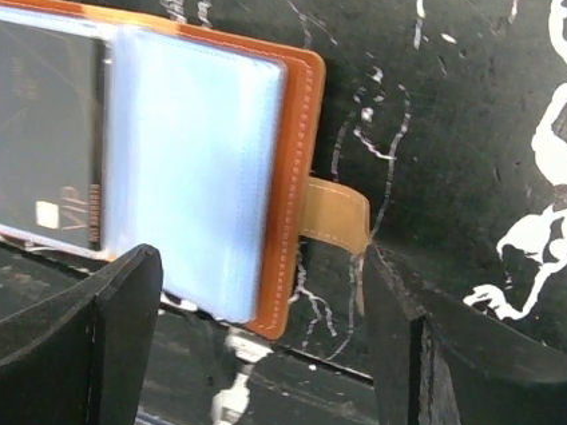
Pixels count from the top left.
Is the gripper to the left or right of the card holder at (317, 210) in the image?
=> Left
Which direction, right or left, would a robot push the black card to get it to the card holder at (317, 210)?
=> Right
To get the black card onto the card holder at (317, 210), is the required image direction down or up?
=> Down
